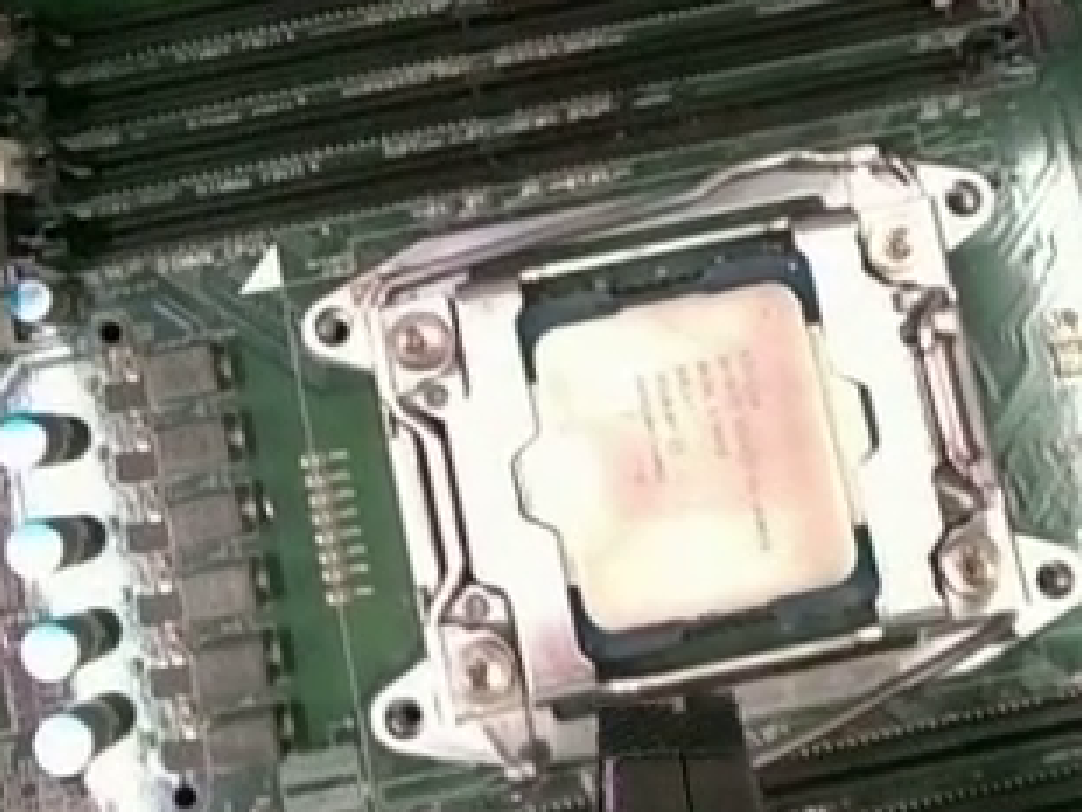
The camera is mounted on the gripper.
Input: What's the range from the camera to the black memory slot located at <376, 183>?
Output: 8.0 inches.
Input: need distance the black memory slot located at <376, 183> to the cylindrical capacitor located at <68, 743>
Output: 3.4 inches.
